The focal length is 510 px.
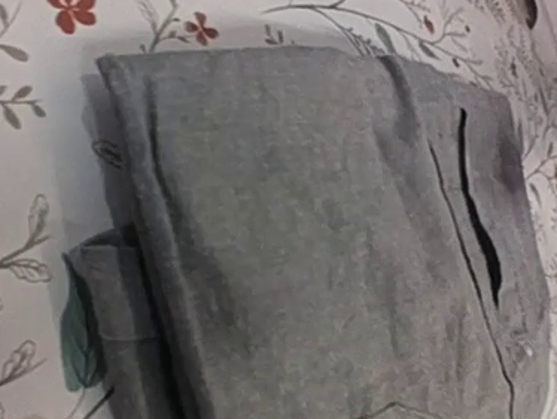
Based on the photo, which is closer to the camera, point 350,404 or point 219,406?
point 219,406

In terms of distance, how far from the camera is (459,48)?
0.296 m

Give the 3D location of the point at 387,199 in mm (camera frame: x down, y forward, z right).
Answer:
(-3, 169, 37)

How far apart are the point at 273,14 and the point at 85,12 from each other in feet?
0.254

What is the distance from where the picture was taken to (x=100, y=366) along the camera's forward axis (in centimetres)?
12.4

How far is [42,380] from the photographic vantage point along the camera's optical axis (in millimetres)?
112

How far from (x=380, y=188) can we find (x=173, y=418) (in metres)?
0.097

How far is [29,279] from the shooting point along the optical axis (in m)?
0.114

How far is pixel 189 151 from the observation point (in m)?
0.125

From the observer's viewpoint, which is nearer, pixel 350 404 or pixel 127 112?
pixel 127 112

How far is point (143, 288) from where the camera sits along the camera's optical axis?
122mm

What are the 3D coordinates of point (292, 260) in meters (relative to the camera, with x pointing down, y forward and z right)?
(0.014, 0.140, 0.004)

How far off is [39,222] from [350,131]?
3.86 inches

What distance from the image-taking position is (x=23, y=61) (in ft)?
0.388

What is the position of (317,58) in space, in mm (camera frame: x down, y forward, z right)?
(-48, 157, 13)

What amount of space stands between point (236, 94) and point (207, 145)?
1.7cm

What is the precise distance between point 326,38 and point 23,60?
0.128 metres

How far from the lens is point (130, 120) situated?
118 millimetres

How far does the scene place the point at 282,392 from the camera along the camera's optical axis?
0.130 meters

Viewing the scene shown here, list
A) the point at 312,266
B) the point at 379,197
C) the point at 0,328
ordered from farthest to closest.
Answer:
the point at 379,197
the point at 312,266
the point at 0,328

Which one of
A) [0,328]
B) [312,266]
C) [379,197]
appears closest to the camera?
[0,328]

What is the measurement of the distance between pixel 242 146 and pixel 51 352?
2.88 inches

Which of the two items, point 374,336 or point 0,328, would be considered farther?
point 374,336
